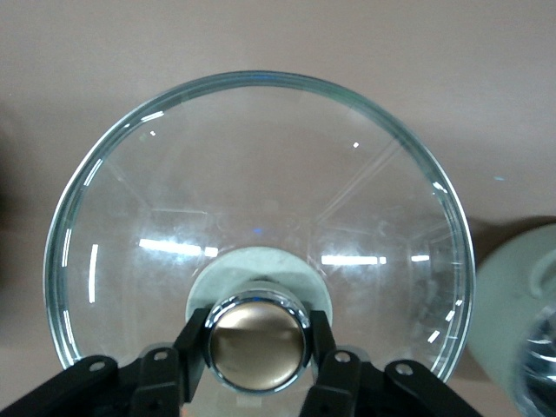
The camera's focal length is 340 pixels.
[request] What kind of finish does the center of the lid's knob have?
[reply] Smooth, satin metallic
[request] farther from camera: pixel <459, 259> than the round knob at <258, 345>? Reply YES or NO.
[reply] YES
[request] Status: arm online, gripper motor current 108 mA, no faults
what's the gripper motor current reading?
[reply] The gripper motor current is 108 mA.
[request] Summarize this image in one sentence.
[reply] A wrist or gripper camera looks down at a round clear glass lid with a metallic knob, with two black gripper fingers on either side of the knob.
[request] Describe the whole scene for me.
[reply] A clear glass lid with a shiny rim sits over a plain beige surface, and bright light reflections show on the glass. Black gripper fingers reach in from the bottom edge on both sides of its metallic knob. Part of a pale greenish-white object with a dark, shiny section is visible at the right edge.
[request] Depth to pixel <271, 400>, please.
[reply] 0.207m
